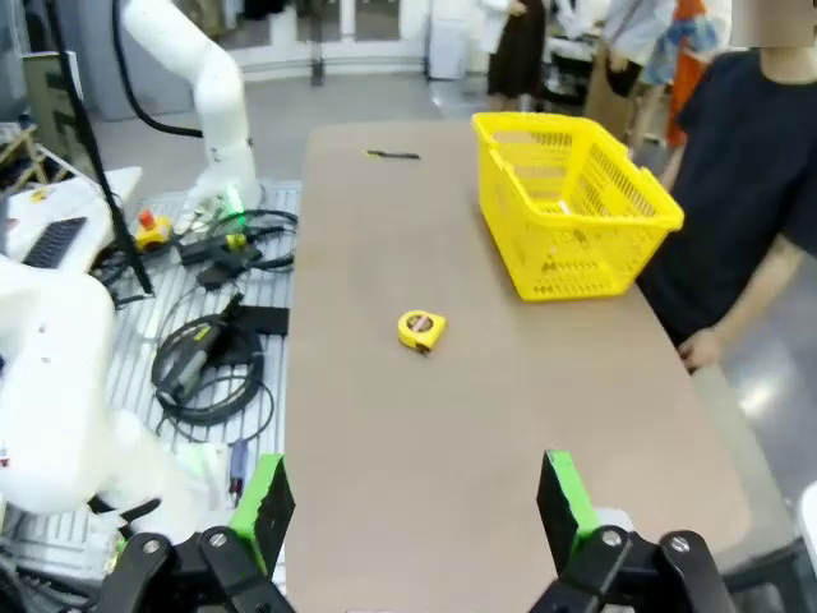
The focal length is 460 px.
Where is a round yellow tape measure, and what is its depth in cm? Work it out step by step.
Location: (421, 328)
Edges: (398, 320), (438, 337)
Size in the image = √((438 - 398)² + (337 - 320)²) = 43 px
Real size ≈ 6.2 cm
Depth = focal length · real size / size in the image = 460 · 6.2 / 43 = 66.3 cm
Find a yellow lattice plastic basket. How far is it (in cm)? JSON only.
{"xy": [563, 235], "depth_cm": 59.5}
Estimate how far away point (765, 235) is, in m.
0.663
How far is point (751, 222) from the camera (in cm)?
66.8
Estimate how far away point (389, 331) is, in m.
0.676
